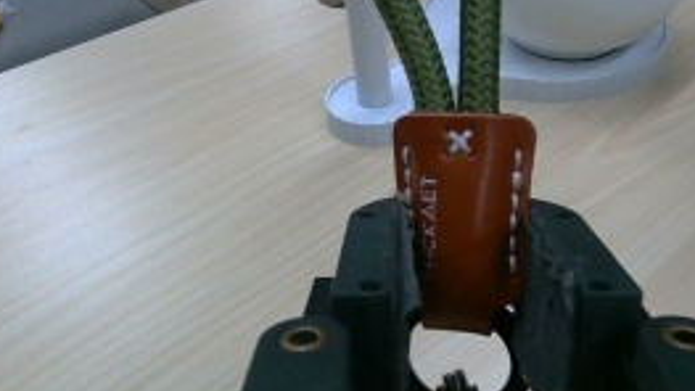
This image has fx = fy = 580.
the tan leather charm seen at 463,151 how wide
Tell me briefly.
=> Best guess: 18 millimeters.
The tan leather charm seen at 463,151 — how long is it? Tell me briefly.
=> Estimated 35 millimeters.
